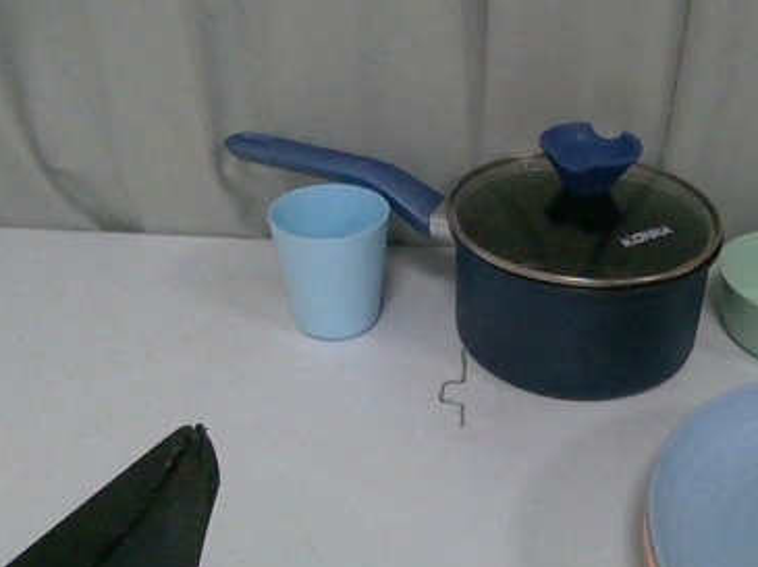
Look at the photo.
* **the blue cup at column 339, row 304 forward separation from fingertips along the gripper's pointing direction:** 36.9 centimetres
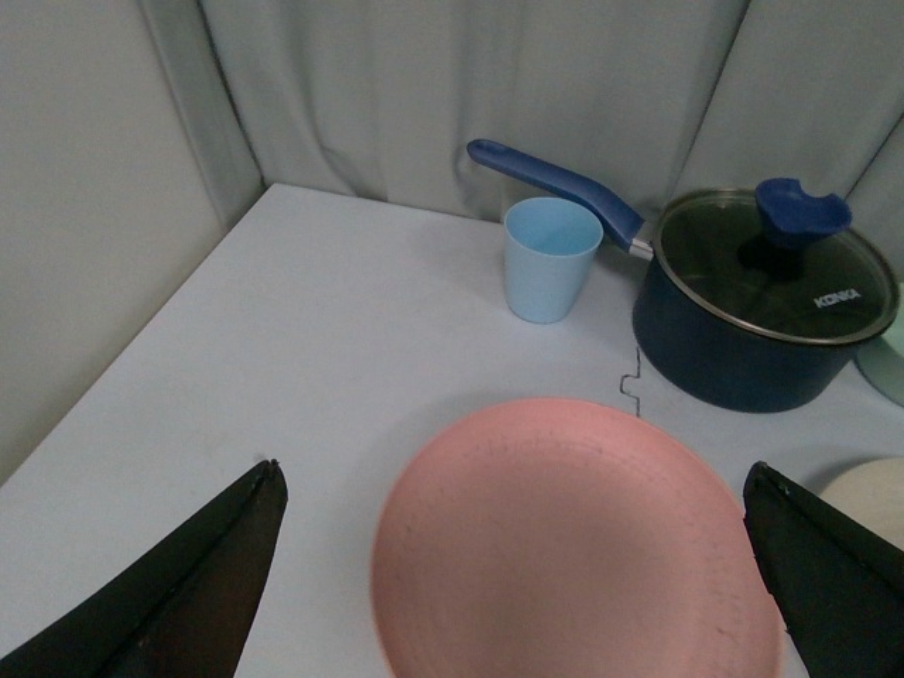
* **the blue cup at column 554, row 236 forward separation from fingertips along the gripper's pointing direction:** 37.9 centimetres
